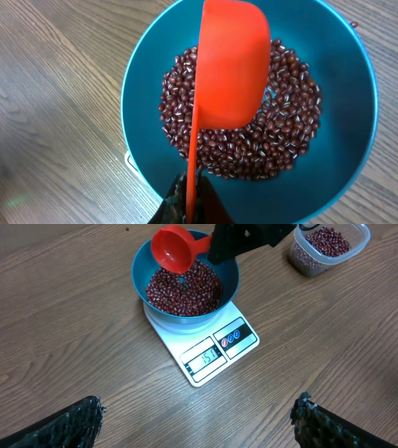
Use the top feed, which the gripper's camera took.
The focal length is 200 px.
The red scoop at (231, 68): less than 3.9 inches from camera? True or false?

true

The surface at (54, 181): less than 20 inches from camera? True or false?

true

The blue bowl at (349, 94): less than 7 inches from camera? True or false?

true

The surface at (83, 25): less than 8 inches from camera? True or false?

false

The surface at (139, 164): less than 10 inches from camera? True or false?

true

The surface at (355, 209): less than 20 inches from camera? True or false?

true

